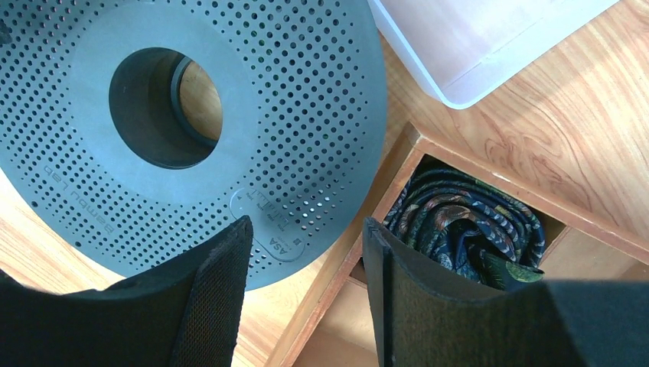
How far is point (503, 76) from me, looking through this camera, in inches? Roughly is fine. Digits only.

5

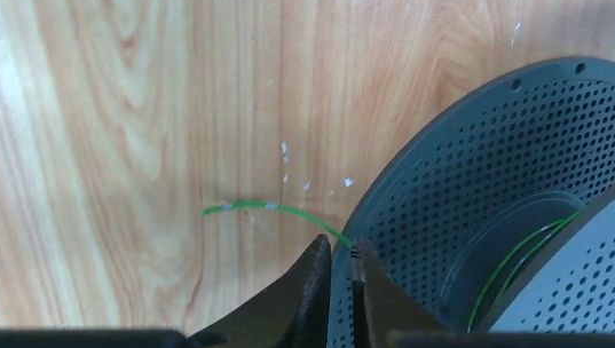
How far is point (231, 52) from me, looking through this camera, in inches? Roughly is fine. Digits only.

5

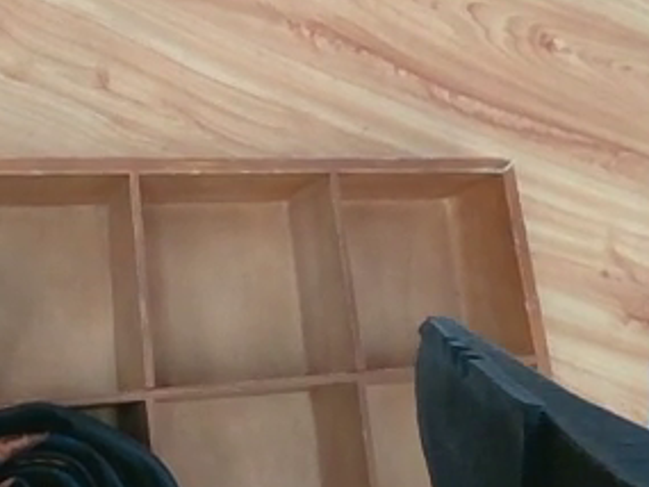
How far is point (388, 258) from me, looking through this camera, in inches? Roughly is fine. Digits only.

18

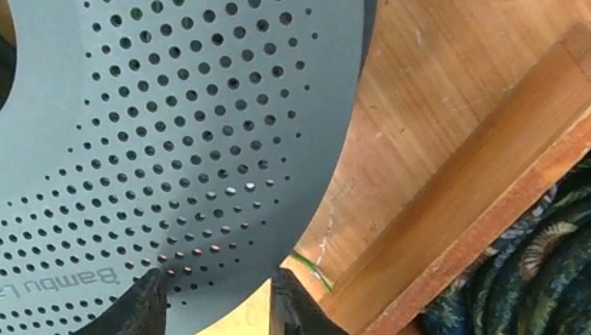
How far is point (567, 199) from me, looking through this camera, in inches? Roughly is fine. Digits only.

6

